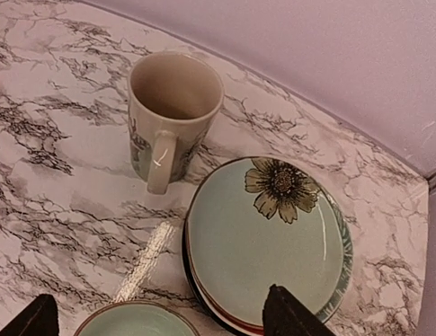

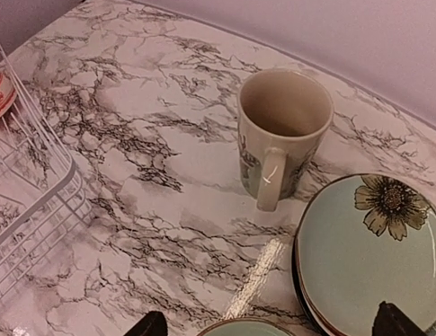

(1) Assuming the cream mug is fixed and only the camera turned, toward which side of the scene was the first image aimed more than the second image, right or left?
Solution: Right.
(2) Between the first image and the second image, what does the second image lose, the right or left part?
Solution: Right.
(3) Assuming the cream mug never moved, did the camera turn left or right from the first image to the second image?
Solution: Left.
